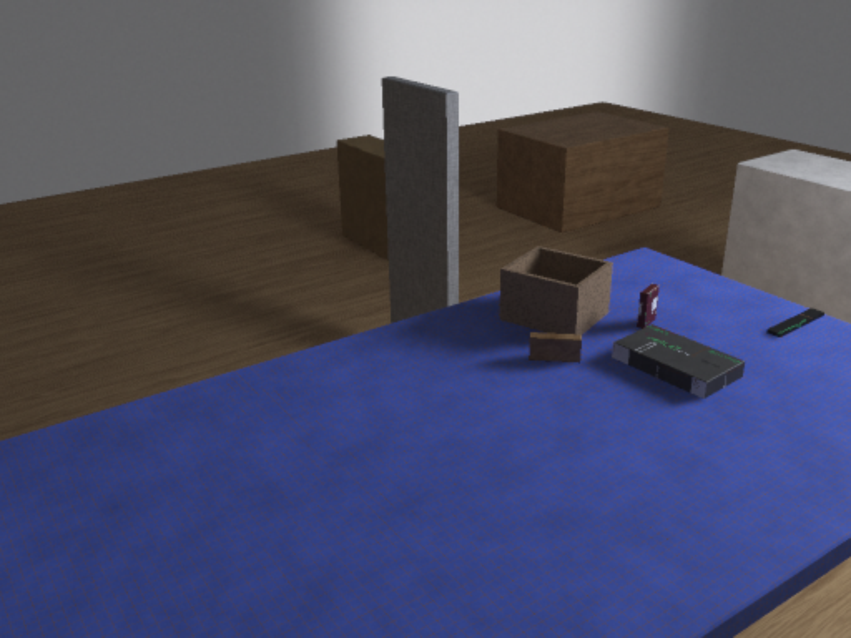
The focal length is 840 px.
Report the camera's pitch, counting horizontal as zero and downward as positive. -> 25 degrees
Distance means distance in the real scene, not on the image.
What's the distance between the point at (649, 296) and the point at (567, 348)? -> 15.1 centimetres
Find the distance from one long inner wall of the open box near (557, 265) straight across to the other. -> 9.0 centimetres
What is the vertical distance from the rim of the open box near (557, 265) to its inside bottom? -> 6.8 centimetres
